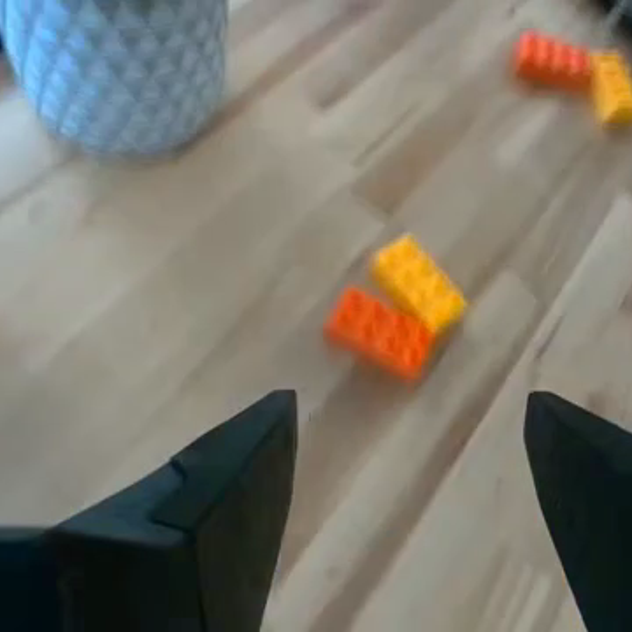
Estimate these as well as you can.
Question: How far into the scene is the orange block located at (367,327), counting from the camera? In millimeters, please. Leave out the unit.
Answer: 350

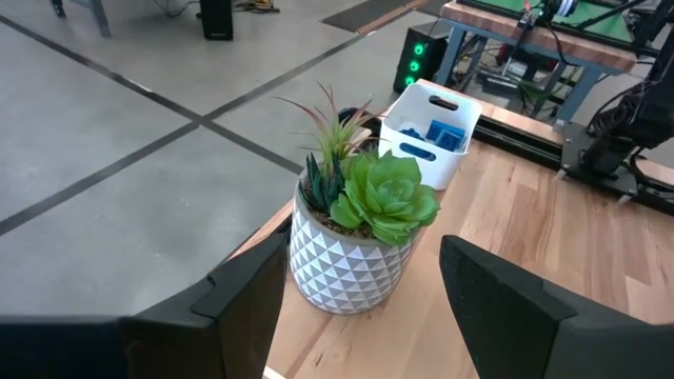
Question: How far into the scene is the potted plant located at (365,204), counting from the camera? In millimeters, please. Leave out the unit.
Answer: 290

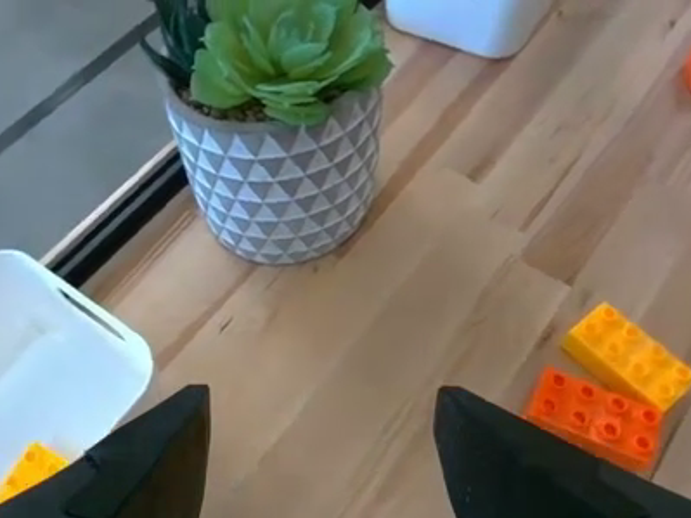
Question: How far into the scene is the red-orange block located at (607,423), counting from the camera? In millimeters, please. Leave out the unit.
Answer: 295

